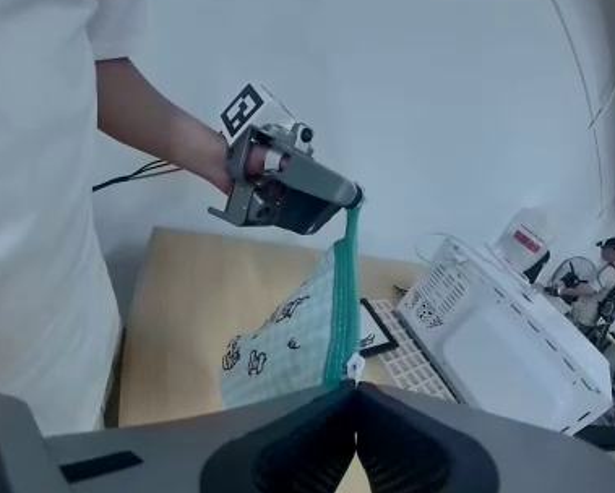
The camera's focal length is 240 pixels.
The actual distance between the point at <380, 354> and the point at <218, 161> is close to 46 centimetres.
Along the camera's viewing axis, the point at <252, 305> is 49 centimetres out.
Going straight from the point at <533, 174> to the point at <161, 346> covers 186 centimetres.
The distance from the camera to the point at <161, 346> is 35 centimetres.
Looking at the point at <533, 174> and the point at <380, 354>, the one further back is the point at <533, 174>.
